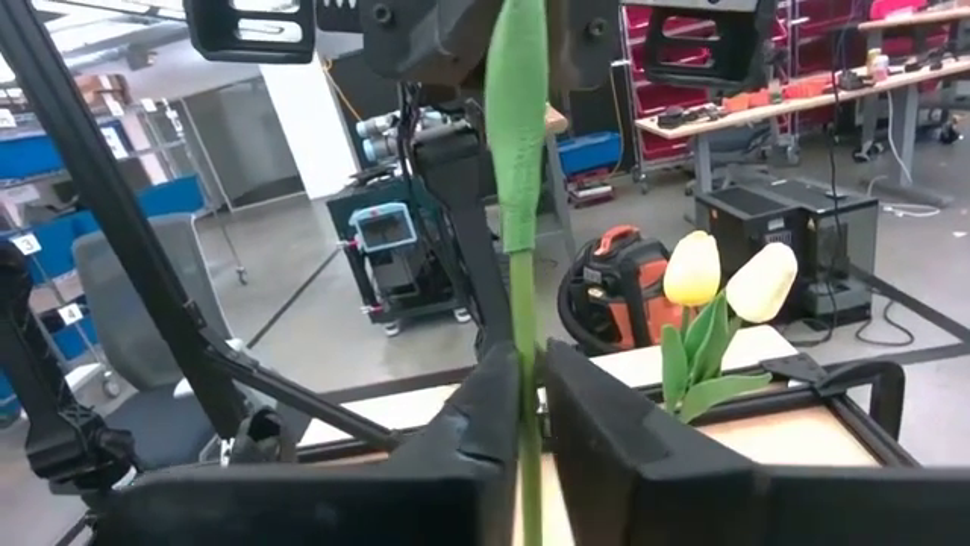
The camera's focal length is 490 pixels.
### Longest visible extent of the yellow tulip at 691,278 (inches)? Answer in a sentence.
A ruler laid along the yellow tulip at 691,278 would read about 2 in.

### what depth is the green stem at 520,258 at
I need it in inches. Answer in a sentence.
Along the camera's viewing axis, the green stem at 520,258 is 4 in out.

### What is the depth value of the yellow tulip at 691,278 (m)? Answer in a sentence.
From where the picture was taken, the yellow tulip at 691,278 is about 0.31 m away.

